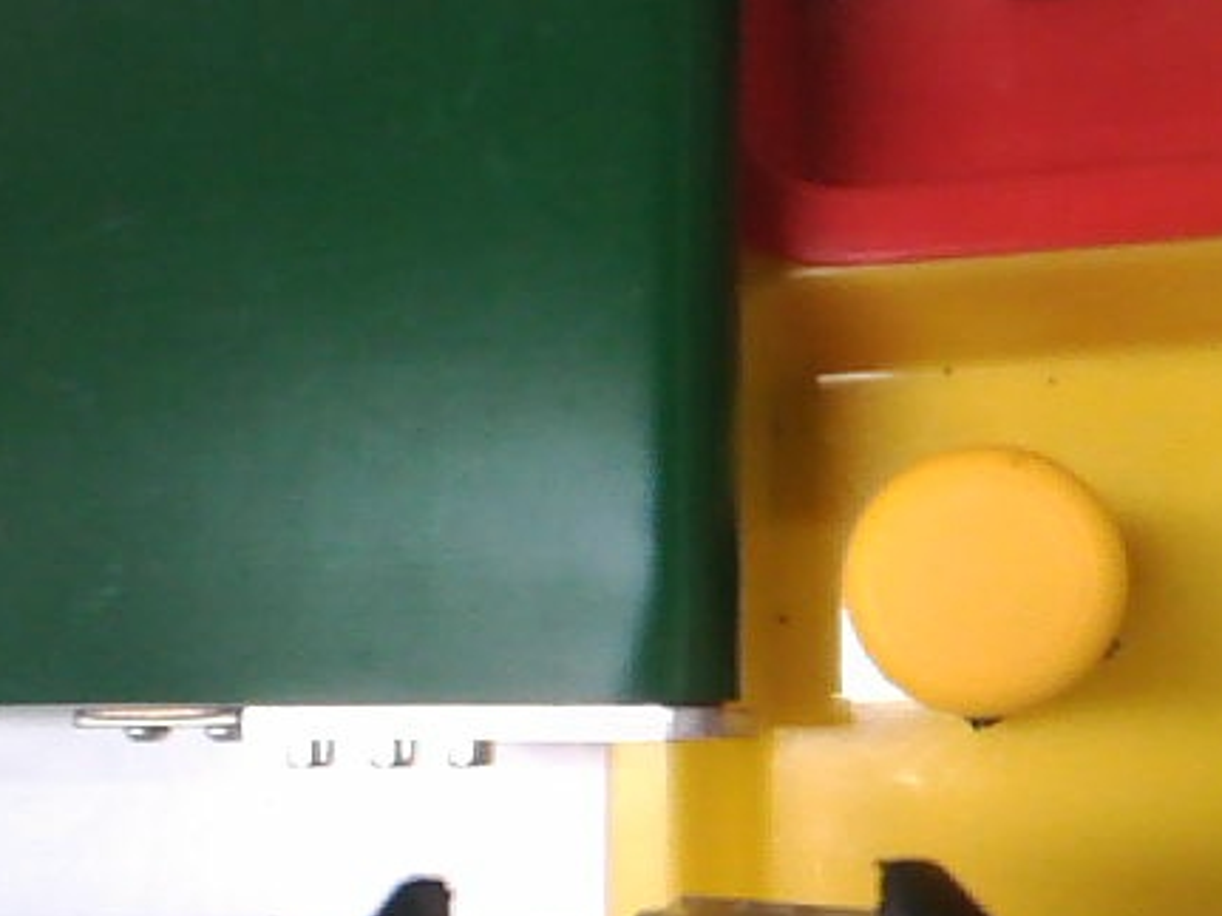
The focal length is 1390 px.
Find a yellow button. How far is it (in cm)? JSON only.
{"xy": [985, 568], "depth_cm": 19.4}
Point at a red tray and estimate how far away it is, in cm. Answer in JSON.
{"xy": [1155, 95], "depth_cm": 26.1}
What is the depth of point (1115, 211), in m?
0.234
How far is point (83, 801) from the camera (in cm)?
31.1
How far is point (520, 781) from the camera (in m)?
0.288
